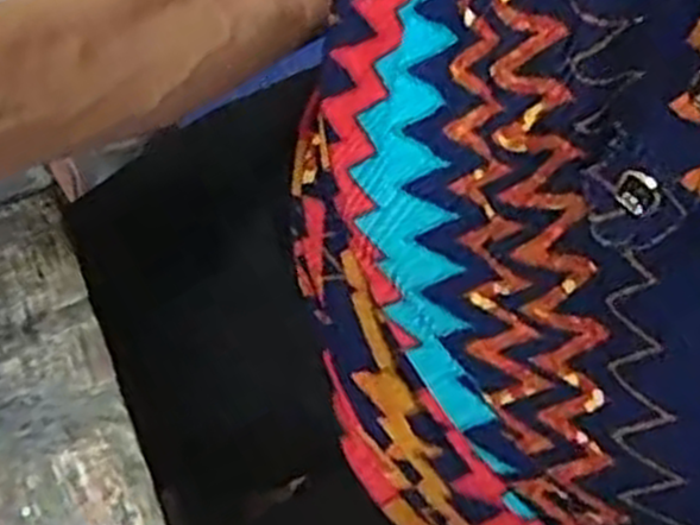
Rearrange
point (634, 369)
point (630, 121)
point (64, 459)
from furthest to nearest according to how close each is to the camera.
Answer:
point (64, 459), point (634, 369), point (630, 121)

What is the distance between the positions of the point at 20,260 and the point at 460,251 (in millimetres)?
144

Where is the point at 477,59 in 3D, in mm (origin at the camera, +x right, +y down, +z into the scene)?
(33, -53, 244)

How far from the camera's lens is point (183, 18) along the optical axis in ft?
0.910

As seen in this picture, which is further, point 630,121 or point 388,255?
point 388,255

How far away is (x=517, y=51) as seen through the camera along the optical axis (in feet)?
0.742

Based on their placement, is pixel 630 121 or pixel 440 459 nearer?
pixel 630 121

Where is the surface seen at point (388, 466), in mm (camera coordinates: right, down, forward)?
(13, 74, 358)

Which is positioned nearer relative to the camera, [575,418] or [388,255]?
[575,418]

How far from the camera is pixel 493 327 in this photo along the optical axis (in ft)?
0.930

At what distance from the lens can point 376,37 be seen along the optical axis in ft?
0.973

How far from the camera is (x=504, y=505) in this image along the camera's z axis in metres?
0.318

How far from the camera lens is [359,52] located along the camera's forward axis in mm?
301

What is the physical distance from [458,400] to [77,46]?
163mm

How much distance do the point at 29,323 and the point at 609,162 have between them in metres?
0.182

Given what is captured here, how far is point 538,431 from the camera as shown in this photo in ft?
0.926

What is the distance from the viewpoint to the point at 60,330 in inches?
11.74

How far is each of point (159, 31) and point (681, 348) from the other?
0.164 meters

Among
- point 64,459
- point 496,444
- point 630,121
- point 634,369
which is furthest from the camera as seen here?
point 496,444

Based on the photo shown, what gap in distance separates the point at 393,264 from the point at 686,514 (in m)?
0.105

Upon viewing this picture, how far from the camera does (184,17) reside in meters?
0.278

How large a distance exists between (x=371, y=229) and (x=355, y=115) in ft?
0.120

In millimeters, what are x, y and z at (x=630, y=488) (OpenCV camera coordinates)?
(73, 59, 263)
